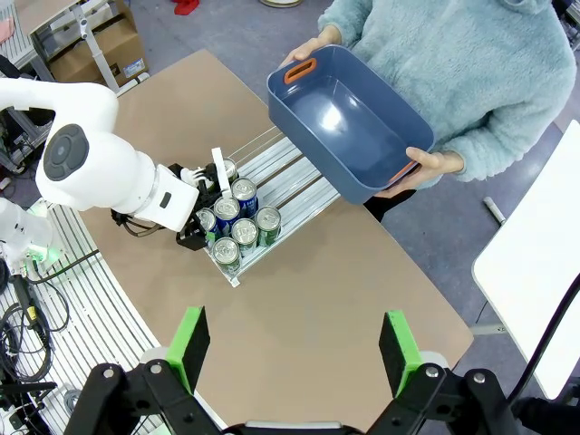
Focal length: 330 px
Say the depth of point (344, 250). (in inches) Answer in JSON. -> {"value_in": 30.4}
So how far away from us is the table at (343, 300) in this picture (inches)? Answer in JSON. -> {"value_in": 29.0}
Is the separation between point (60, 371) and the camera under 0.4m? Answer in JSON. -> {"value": false}
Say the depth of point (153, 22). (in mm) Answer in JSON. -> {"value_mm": 2055}
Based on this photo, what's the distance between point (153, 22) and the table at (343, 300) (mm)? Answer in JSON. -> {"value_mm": 2512}
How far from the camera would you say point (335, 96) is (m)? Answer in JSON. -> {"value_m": 0.637}
